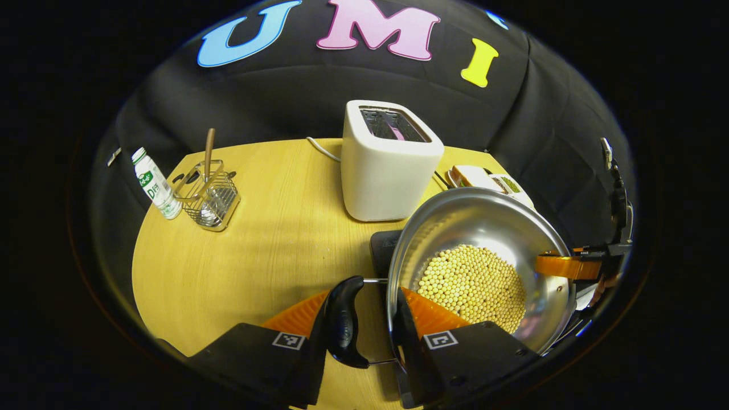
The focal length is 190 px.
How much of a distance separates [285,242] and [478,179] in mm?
412

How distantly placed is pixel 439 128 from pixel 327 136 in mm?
453

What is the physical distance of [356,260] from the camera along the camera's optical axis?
27.4 cm

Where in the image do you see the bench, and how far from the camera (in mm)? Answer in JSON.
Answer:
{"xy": [256, 250], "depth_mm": 259}

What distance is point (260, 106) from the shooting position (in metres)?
0.424

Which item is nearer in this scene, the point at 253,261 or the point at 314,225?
the point at 253,261

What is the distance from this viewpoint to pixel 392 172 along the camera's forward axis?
0.735 ft

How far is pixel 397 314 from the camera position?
0.324 ft

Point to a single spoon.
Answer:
(209, 147)

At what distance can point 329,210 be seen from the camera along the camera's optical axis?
13.03 inches

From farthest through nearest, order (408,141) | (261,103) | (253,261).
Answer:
(261,103), (253,261), (408,141)

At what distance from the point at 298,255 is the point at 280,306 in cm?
9.7

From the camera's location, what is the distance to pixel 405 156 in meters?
0.204

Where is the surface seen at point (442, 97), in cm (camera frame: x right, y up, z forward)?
(29.7, 47.0, 51.0)

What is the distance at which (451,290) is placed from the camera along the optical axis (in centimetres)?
16.8

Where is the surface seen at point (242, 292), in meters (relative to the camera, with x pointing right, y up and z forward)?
(-0.186, -0.147, 0.207)

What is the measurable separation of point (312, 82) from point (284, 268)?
558mm

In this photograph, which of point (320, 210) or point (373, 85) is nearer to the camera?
point (320, 210)

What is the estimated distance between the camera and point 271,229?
28.9cm
